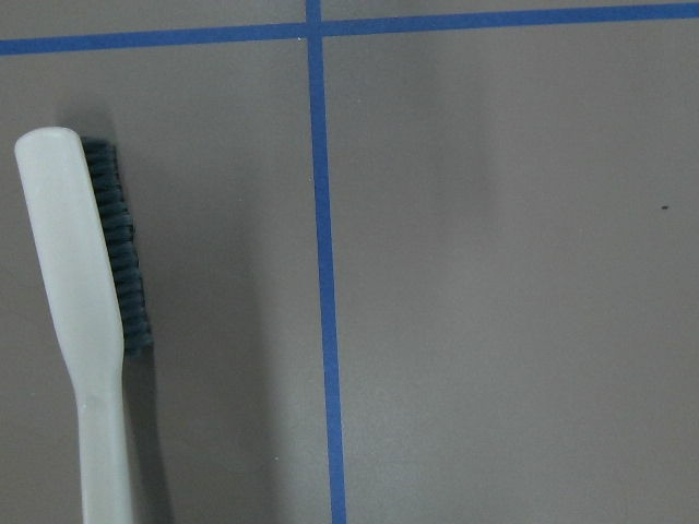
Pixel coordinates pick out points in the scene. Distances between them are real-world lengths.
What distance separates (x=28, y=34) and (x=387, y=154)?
253mm

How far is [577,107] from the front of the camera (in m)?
0.336

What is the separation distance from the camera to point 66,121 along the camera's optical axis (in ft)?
1.109

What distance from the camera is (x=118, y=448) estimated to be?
28.6 cm

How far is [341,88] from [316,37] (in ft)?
0.123

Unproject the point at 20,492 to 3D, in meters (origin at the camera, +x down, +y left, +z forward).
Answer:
(0.161, 0.229, 0.348)

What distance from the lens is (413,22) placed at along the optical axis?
1.095 feet

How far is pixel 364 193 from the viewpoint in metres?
0.339

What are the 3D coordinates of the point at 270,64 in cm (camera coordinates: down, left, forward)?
(-13.0, 5.4, 33.6)

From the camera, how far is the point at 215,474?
34.7 cm

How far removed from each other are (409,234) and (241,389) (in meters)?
0.155

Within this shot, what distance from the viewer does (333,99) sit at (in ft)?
1.104

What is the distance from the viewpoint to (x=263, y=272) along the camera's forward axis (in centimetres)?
34.1

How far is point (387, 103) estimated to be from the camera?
1.104ft

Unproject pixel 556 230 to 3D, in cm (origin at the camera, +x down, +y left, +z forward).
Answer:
(-2.0, -13.8, 33.9)

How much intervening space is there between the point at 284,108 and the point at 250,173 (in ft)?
0.159

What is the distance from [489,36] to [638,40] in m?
0.099

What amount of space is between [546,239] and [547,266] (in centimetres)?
1.8
